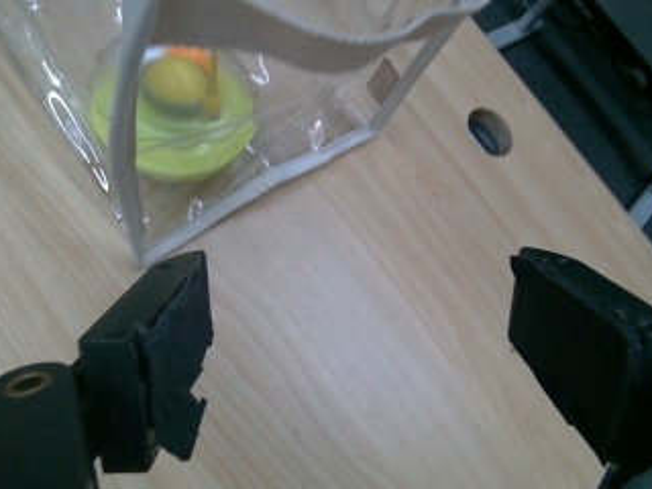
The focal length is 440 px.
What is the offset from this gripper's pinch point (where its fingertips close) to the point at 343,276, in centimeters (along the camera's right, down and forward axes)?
(0.3, 1.5, 18.4)

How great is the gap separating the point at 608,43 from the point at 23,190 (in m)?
2.185

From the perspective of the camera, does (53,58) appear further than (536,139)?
No

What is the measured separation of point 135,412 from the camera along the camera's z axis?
6.4cm

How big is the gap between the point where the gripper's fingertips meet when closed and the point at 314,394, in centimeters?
17.3

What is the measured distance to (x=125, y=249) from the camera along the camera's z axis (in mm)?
250

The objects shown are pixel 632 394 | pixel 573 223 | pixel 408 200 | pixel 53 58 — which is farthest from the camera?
pixel 573 223

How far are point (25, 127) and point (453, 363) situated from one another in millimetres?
305

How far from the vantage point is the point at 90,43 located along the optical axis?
28.0 centimetres

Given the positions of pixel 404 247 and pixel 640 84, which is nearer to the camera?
pixel 404 247

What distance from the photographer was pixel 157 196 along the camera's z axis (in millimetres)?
264

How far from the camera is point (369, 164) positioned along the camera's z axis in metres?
0.334

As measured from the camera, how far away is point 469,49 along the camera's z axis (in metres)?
0.422

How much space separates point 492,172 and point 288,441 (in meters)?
0.273

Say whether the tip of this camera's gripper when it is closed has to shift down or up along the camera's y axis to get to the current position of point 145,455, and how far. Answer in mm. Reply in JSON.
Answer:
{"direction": "down", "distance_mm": 25}

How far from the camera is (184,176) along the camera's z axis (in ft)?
0.812

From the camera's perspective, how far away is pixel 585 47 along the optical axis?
1.761m

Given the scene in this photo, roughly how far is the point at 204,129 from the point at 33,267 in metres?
0.117

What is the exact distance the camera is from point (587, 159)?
1.545 metres

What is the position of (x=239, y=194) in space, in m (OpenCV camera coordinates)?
(-0.054, -0.031, 0.275)

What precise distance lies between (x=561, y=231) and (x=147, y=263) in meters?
0.340

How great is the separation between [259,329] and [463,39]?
341 mm

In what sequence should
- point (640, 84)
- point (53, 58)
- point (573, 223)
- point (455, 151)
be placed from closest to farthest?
1. point (53, 58)
2. point (455, 151)
3. point (573, 223)
4. point (640, 84)

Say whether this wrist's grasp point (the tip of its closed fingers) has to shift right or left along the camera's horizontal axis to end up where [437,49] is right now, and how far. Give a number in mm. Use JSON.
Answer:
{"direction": "right", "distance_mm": 58}

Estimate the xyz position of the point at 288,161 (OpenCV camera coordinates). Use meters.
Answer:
(-0.025, -0.054, 0.291)

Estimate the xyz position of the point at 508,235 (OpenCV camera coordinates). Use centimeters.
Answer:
(15.0, -0.8, 36.5)

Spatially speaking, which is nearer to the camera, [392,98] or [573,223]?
[392,98]
